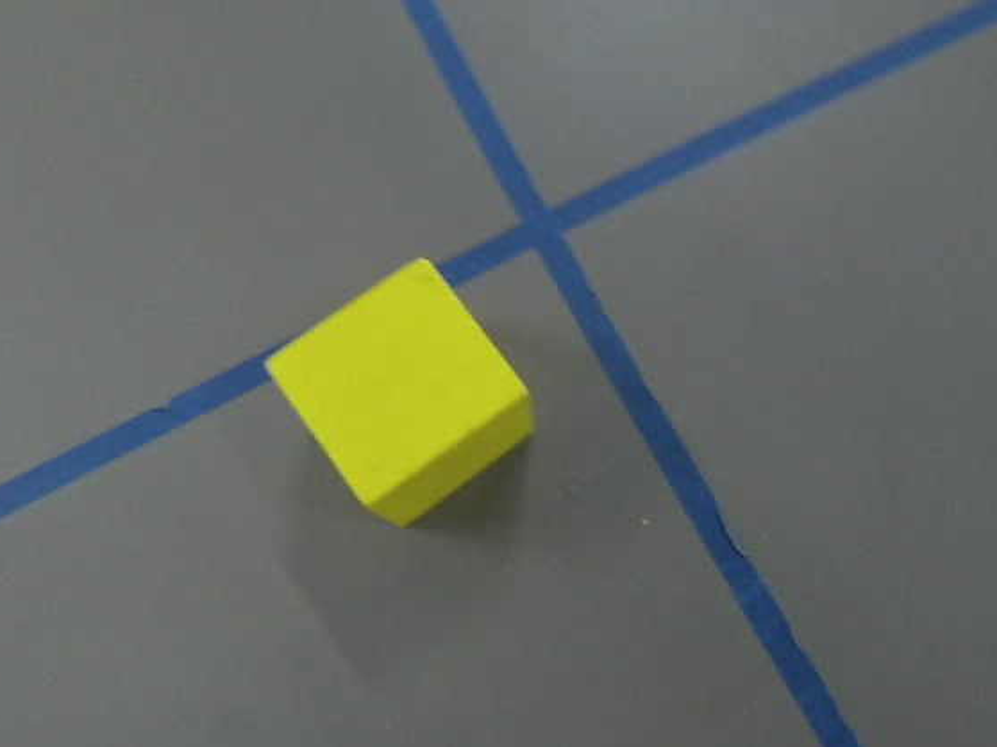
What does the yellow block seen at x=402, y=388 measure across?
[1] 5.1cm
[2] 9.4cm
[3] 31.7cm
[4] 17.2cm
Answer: [1] 5.1cm
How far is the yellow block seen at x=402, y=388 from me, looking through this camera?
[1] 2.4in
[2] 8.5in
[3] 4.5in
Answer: [2] 8.5in
